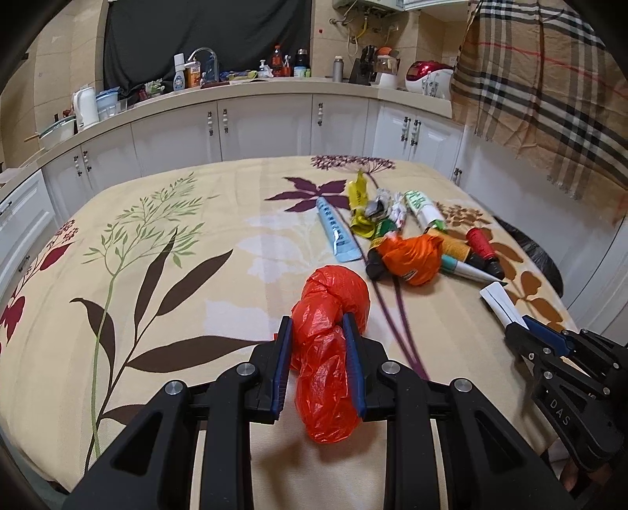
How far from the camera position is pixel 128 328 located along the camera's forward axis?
141 mm

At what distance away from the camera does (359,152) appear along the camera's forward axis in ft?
3.864

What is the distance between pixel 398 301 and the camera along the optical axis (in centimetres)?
18.3

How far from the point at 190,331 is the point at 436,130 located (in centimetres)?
95.3

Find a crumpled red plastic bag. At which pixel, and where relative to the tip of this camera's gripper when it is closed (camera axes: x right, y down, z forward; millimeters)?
(329, 314), offset (6, -11, -18)

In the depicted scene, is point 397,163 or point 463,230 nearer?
point 463,230

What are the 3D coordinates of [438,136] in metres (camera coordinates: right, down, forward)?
(0.448, -0.470, 0.718)

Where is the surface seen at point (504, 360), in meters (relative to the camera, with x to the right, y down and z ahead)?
(0.148, 0.077, 0.135)

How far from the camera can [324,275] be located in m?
0.132

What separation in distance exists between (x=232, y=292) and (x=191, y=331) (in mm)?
45

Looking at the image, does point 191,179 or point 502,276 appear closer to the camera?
point 502,276

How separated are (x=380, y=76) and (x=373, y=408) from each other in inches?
59.74

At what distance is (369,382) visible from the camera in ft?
0.234

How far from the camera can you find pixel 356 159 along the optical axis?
43.4 centimetres

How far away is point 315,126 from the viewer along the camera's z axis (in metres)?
1.022

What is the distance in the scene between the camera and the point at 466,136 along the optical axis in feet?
1.967

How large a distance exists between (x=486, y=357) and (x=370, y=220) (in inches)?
6.82
